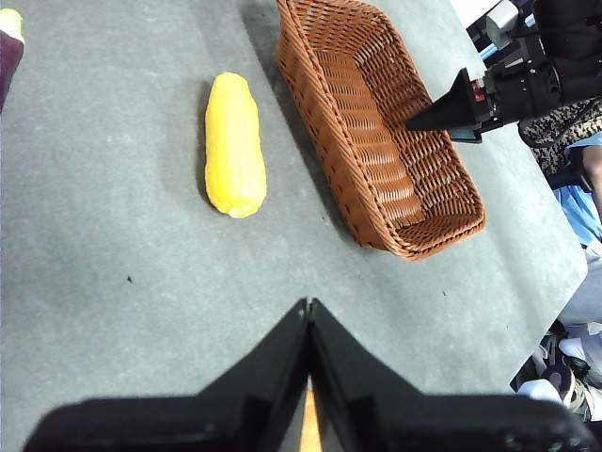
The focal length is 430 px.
* **closer one (the corn located at <234, 143>, the point at <521, 252>):** The corn located at <234, 143>.
* **closer one (the point at <375, 95>, the point at <211, 293>):** The point at <211, 293>.
* **closer one (the point at <14, 222>, the point at <104, 145>):** The point at <14, 222>.
* **closer one (the point at <565, 361>, the point at <554, 64>):** The point at <554, 64>.
* **real distance the point at <14, 222> to the point at <521, 252>:** 64.1 centimetres.
